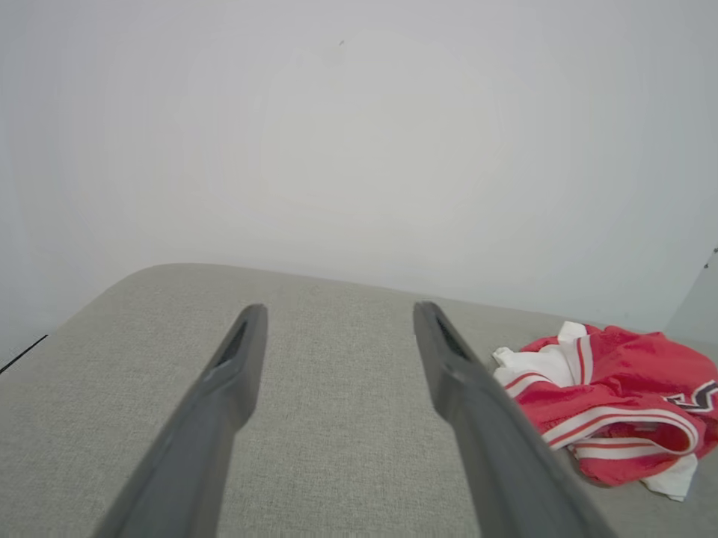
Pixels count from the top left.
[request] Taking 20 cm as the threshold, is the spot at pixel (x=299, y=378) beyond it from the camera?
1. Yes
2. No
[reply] 1
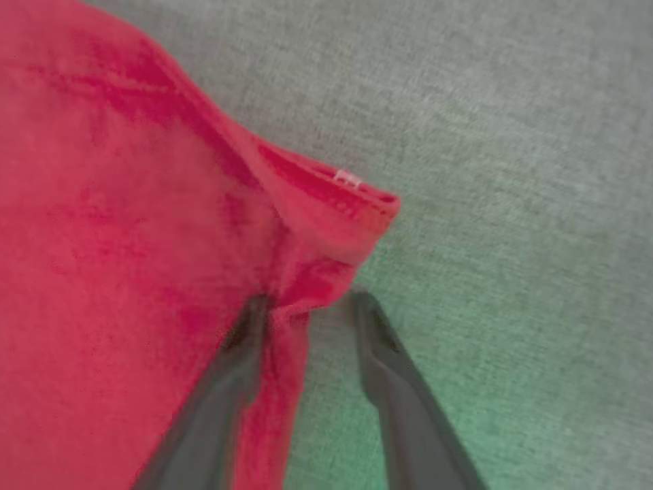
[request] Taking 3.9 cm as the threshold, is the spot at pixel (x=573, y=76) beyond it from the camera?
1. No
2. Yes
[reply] 2
